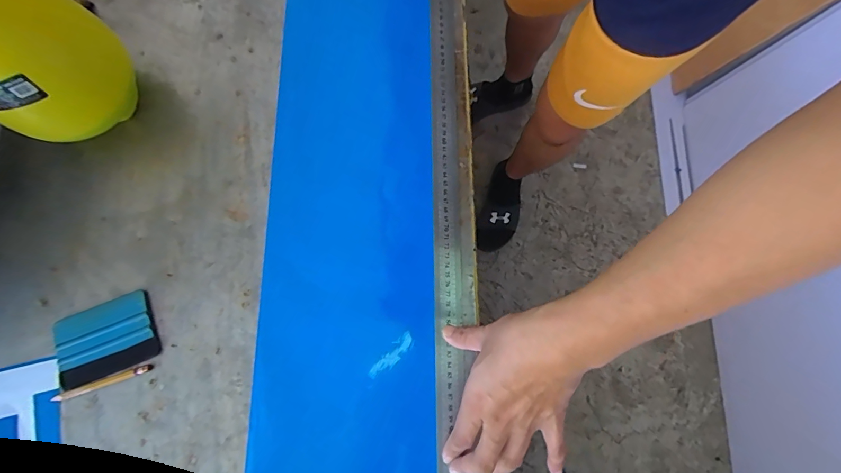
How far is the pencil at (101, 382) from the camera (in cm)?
40.0
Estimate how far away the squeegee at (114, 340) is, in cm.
41.1
